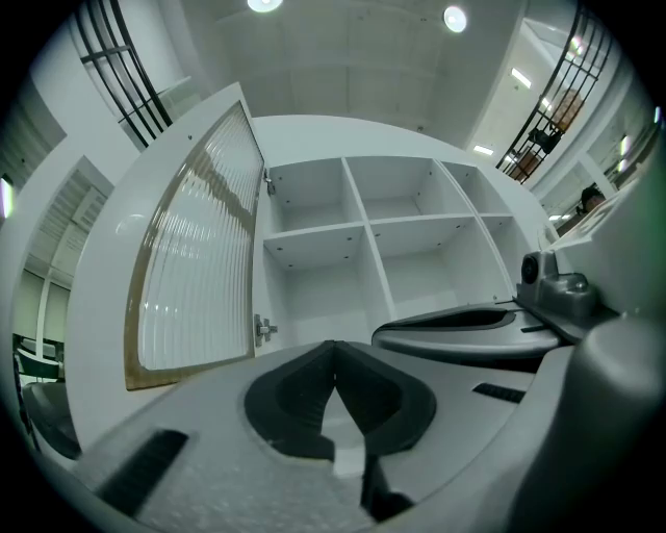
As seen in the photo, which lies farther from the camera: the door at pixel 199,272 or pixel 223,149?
Pixel 223,149.
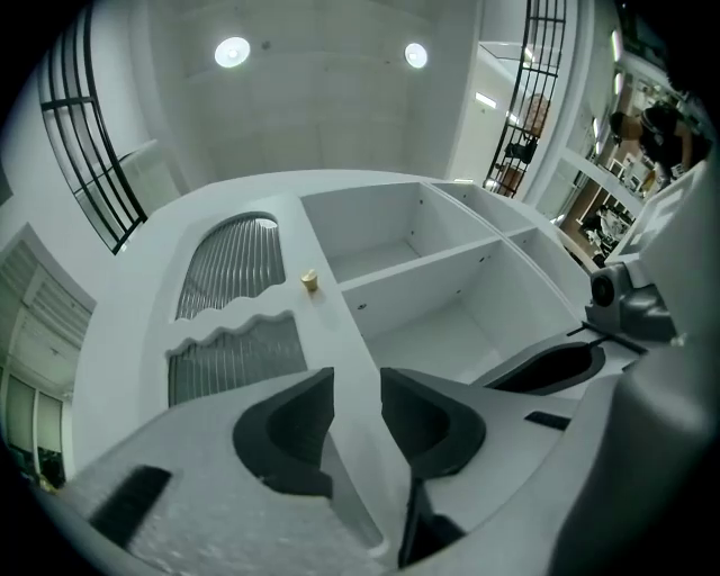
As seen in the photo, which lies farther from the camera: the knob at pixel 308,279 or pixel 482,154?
Pixel 482,154.
